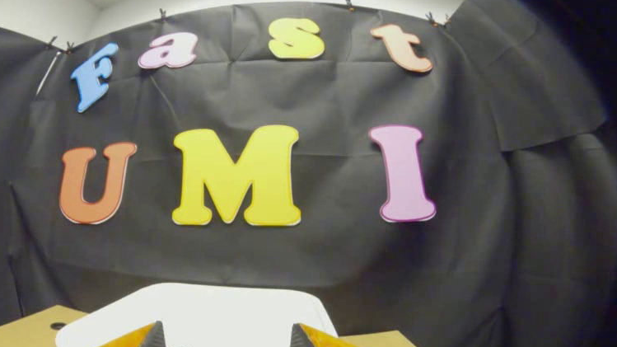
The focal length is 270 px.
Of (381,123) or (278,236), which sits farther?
(381,123)

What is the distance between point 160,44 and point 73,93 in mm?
425

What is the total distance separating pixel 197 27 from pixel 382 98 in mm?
752

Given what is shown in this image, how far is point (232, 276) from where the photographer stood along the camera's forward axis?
62.5cm

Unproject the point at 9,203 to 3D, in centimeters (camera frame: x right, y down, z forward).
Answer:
(-110.5, 4.7, 49.8)

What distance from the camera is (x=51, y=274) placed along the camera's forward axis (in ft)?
1.724

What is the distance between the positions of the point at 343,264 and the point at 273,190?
0.287 meters

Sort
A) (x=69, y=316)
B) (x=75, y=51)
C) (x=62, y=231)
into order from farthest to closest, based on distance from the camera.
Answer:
1. (x=75, y=51)
2. (x=62, y=231)
3. (x=69, y=316)

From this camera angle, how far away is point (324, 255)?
2.154 ft

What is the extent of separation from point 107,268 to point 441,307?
1063mm

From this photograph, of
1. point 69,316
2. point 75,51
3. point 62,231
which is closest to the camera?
point 69,316

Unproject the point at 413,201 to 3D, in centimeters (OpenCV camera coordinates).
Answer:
(29.3, 7.2, 68.6)

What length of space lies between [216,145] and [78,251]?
2.011 feet

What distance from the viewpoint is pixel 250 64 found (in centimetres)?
79.9

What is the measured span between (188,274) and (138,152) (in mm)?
459

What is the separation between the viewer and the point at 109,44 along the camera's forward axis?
31.16 inches

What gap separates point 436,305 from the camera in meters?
0.645

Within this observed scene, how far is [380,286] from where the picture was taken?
650 mm

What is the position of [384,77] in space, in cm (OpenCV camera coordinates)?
(27.0, -36.3, 80.5)

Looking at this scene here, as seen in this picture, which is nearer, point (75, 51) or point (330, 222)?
point (330, 222)

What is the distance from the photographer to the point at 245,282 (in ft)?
2.047

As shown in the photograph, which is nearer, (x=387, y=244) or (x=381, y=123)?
(x=387, y=244)

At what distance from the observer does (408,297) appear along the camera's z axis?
0.650 meters
